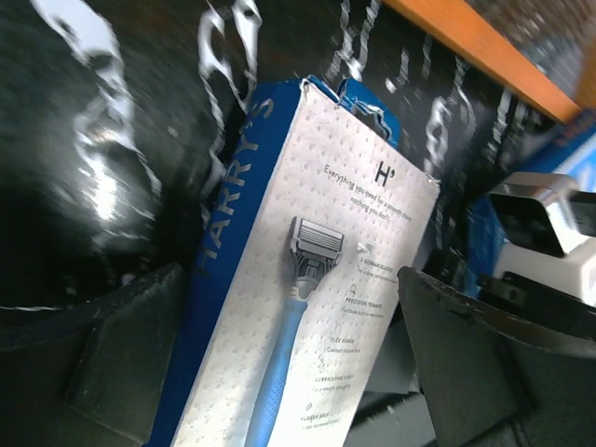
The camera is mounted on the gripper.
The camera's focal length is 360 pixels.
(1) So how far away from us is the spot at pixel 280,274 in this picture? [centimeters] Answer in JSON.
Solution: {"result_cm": 14.0}
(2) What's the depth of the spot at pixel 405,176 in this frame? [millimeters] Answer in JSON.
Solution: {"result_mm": 171}
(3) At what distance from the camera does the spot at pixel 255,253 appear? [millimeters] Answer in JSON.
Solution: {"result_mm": 129}
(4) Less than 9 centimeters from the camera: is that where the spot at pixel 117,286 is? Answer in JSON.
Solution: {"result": false}
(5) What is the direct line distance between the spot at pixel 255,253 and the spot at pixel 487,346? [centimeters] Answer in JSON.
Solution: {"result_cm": 7.7}
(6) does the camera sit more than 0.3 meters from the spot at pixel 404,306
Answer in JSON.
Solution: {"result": false}
